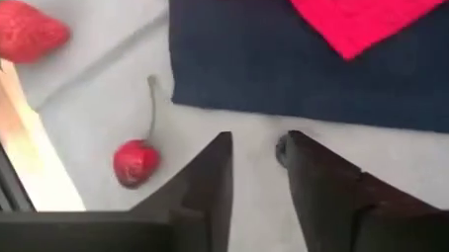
Q: 50 mm forward along the gripper axis — would that still leave it short of the cherry at (136, 161)? Return JSON.
A: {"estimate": false}
Q: which way in the cam pic up or down so the jaws face the cherry at (136, 161)
Return JSON.
A: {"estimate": "down"}
Q: How far do the fingertips need to slide left or right to match up with the cherry at (136, 161), in millimeters? Return JSON. Positive means left.
A: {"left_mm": 54}
